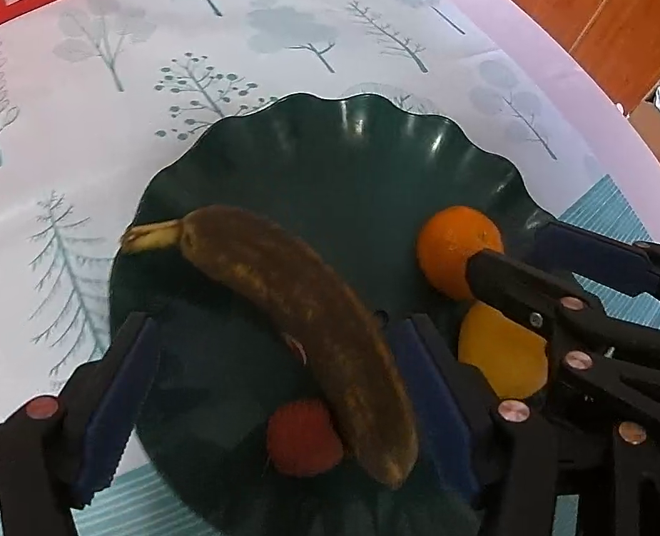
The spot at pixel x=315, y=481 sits 169 mm from the camera.
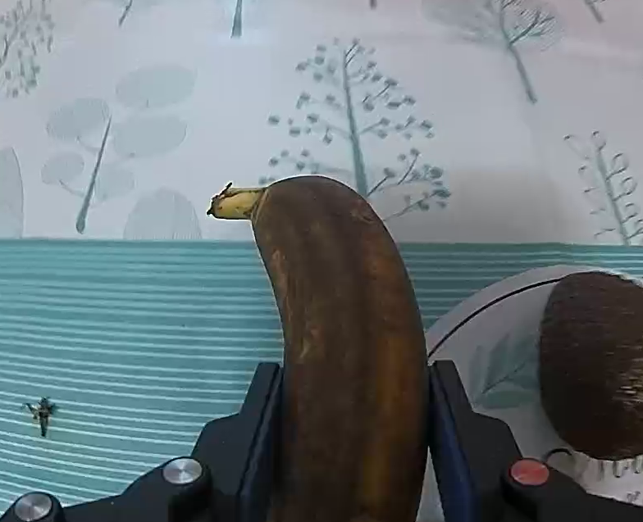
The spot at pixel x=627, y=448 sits 135 mm from the camera.
